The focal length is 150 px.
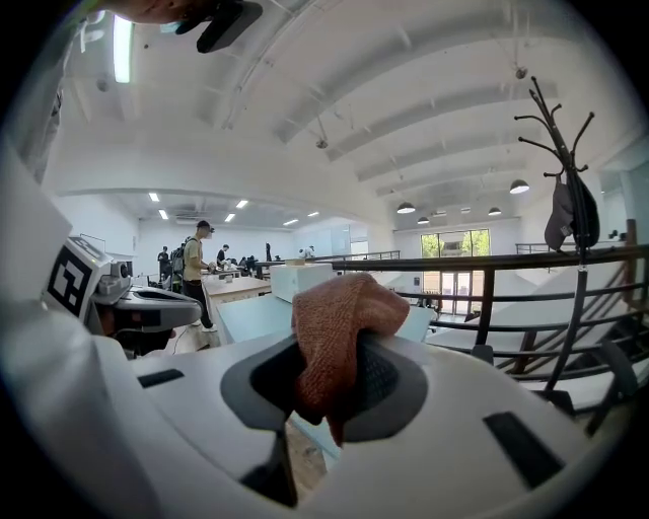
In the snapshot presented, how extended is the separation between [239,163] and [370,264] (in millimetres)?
2994

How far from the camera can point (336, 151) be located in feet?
12.24

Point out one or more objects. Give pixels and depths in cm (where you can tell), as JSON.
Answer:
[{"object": "railing", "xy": [486, 265]}, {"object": "cloth", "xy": [343, 304], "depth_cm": 8.4}]

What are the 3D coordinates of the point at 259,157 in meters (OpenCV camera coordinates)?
(-1.418, -2.003, 2.701)

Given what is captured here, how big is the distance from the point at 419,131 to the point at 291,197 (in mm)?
3374

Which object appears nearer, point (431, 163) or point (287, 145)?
point (287, 145)

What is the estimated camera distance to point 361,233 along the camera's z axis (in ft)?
20.28

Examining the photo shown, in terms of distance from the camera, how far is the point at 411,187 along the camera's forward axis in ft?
15.88

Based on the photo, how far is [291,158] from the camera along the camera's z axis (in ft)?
10.66

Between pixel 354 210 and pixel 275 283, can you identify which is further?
pixel 354 210

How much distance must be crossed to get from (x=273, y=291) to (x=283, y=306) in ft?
0.98

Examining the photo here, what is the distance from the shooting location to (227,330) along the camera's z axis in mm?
651

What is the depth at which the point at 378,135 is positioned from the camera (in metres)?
2.88

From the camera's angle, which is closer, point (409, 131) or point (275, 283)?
point (275, 283)

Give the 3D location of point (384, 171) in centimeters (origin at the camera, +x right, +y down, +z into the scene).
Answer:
(176.8, -258.5, 428.4)

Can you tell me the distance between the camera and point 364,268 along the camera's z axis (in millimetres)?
1137

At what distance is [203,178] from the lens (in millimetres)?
1983

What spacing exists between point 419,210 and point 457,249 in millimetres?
2293
